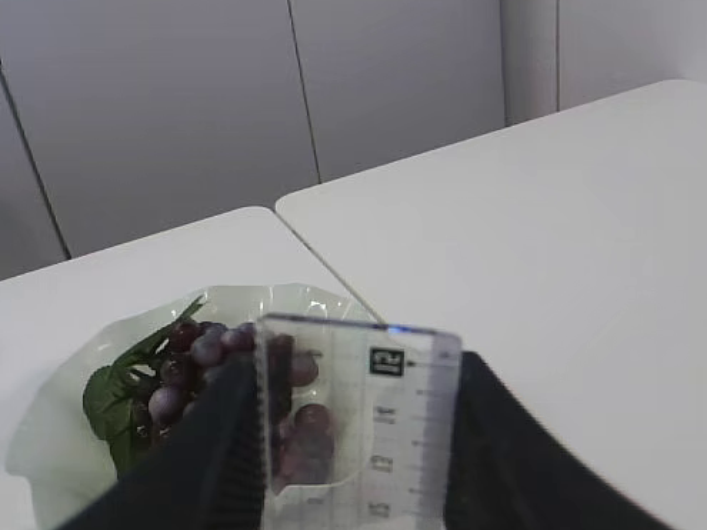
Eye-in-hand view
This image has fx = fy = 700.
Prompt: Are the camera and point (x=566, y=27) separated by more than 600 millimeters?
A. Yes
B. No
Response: A

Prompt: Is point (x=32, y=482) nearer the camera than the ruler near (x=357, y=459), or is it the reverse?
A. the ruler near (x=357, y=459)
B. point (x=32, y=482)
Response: A

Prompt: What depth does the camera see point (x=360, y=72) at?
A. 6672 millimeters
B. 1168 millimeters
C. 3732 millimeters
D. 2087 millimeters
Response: B

